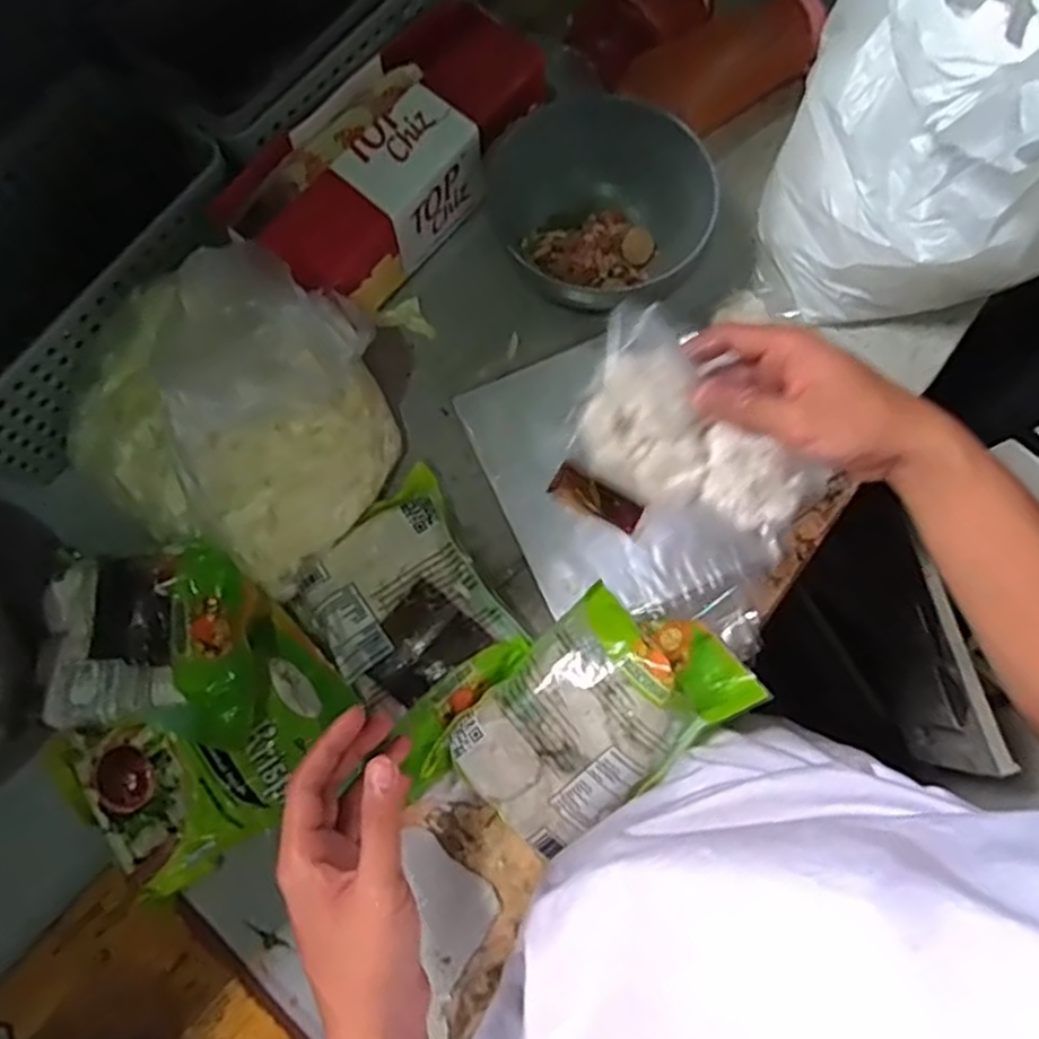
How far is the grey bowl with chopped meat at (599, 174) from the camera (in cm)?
57.3
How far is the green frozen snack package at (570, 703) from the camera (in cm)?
48.9
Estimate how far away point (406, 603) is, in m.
0.520
